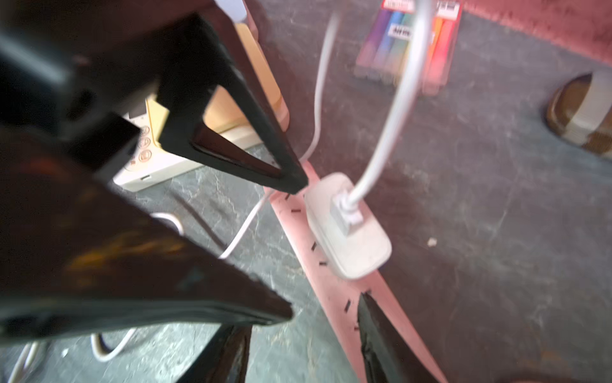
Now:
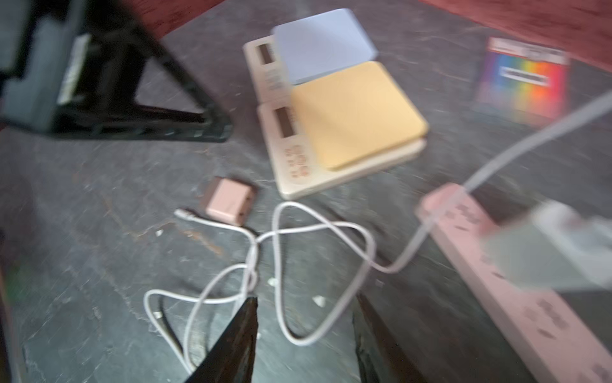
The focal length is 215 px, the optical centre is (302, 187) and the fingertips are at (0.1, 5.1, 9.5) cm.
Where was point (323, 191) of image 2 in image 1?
[174, 178]
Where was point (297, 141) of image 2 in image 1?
[144, 121]
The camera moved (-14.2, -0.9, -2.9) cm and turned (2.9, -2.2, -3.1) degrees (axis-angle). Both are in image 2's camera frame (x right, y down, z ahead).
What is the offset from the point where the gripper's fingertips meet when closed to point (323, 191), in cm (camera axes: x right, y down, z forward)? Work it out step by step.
Same point in image 1: (174, 178)
Lens distortion: small
Without the rotation = (174, 178) rotated by (-2.9, 2.2, 3.1) degrees = (185, 182)
Disparity in x = 185 − 323 = -138 px
Pixels from centre = 185 − 302 = -117 px
Depth = (focal length × move right − pixels from centre × move ahead) ÷ disparity = (215 × (-14.2) − (-117) × (-2.9)) ÷ (-138) = (-3053 − 339.3) ÷ (-138) = -3392.3 ÷ (-138) = 24.6 cm
Right of the camera = (x − centre x) × depth ÷ focal length = (323 − 302) × 24.6 ÷ 215 = 2.4 cm
Down from the camera = (y − centre y) × depth ÷ focal length = (191 − 187) × 24.6 ÷ 215 = 0.5 cm
Offset = (right, down, depth) − fingertips = (2.4, 0.5, 24.6) − (0.1, 5.1, 9.5) = (2.3, -4.6, 15.1) cm
Between the fingers? no
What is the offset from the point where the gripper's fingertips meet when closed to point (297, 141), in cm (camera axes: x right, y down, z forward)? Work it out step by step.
Same point in image 1: (144, 121)
Lens distortion: small
Without the rotation = (144, 121) rotated by (-2.9, 2.2, 3.1) degrees = (162, 126)
Disparity in x = 162 − 297 = -135 px
Pixels from centre = 162 − 302 = -140 px
Depth = (focal length × move right − pixels from centre × move ahead) ÷ disparity = (215 × (-14.2) − (-140) × (-2.9)) ÷ (-135) = (-3053 − 406) ÷ (-135) = -3459 ÷ (-135) = 25.6 cm
Right of the camera ≈ -0.6 cm
Down from the camera ≈ -5.1 cm
Offset = (right, down, depth) − fingertips = (-0.6, -5.1, 25.6) − (0.1, 5.1, 9.5) = (-0.7, -10.2, 16.1) cm
Between the fingers? no
